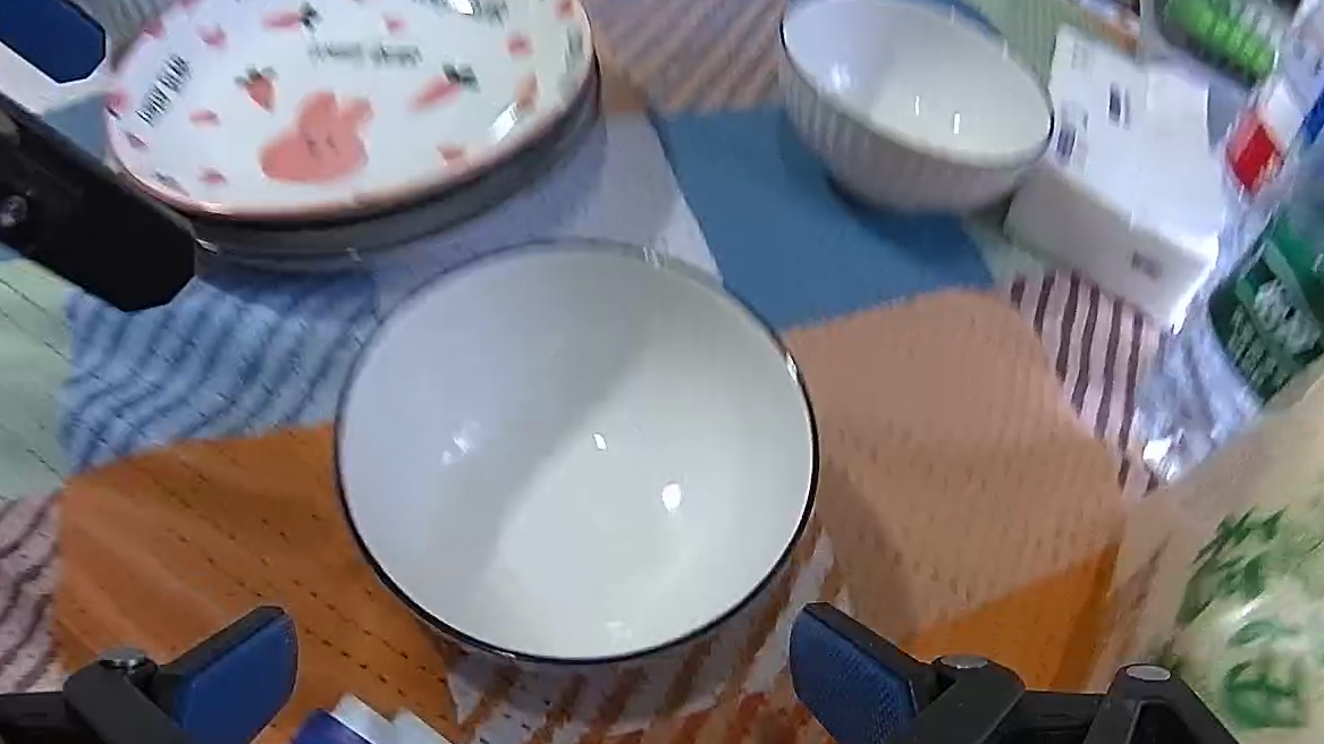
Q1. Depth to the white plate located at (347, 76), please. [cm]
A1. 33.8 centimeters

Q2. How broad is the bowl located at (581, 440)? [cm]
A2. 12.1 centimeters

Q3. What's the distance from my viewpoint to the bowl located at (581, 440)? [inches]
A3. 10.3 inches

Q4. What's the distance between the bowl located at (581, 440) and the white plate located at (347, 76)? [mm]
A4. 198 millimeters

